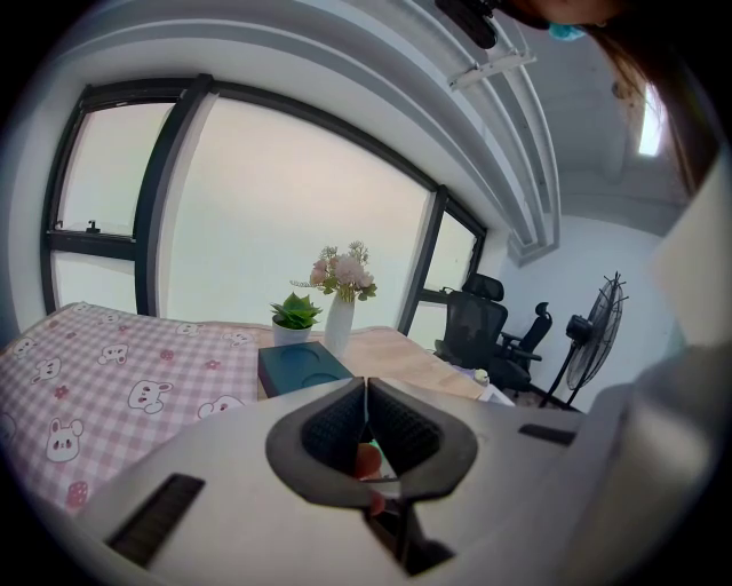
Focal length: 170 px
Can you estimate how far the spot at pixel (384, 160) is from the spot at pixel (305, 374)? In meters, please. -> About 1.251 metres.
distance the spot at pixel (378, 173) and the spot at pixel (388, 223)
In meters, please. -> About 0.341 metres.
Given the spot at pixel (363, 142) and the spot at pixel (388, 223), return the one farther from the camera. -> The spot at pixel (388, 223).
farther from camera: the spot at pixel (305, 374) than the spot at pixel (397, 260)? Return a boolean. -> False
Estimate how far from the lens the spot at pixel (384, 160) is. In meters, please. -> About 0.973 metres.
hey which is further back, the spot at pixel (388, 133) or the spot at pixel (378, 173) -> The spot at pixel (378, 173).
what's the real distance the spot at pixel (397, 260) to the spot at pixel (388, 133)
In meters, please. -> About 0.833 metres.
